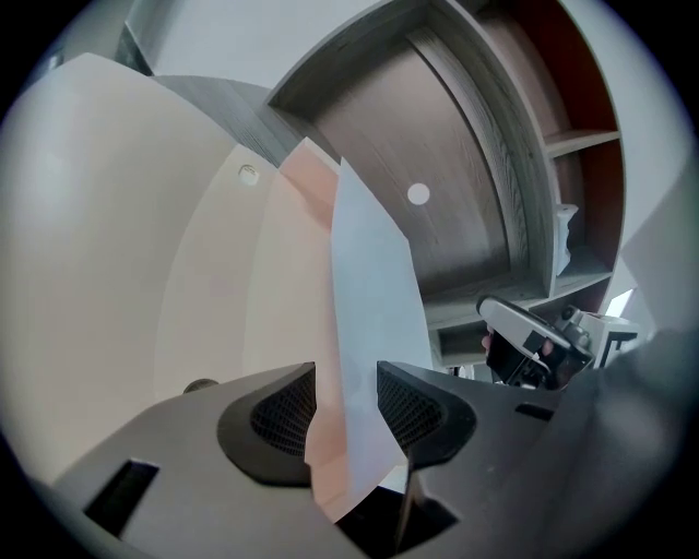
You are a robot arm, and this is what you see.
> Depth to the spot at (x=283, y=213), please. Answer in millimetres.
160 mm
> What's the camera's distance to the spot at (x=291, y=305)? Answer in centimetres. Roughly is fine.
14 cm
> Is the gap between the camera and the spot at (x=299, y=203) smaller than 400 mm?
yes
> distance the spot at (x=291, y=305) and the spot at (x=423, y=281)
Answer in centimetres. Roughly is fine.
44 cm
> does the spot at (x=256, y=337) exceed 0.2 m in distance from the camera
no
